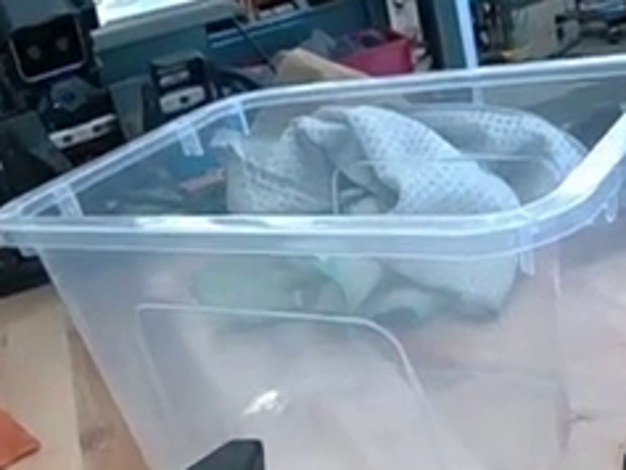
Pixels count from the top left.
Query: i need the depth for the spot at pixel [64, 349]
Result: ~24.1 inches.
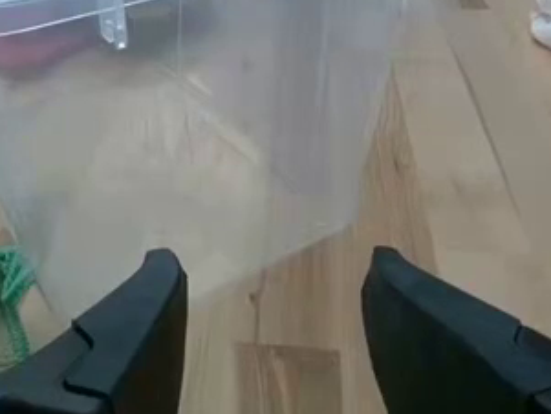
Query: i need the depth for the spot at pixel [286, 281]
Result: ~10.1 inches.
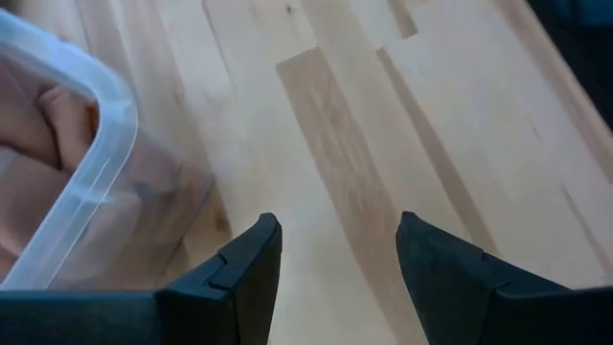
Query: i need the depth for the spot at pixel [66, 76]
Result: ~5.5 inches.
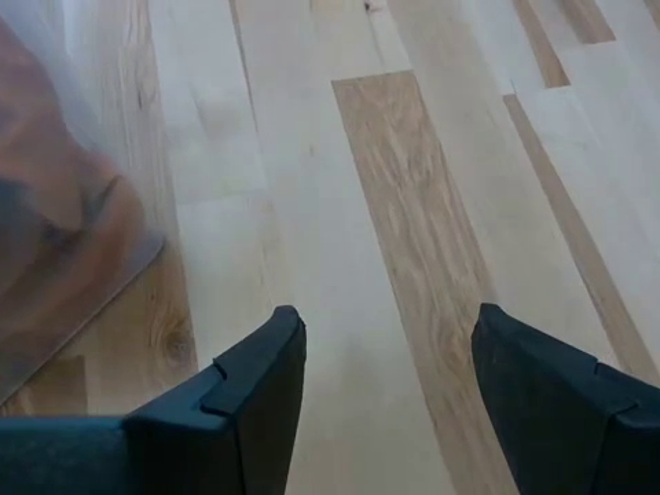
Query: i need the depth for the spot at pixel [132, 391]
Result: ~7.1 inches.
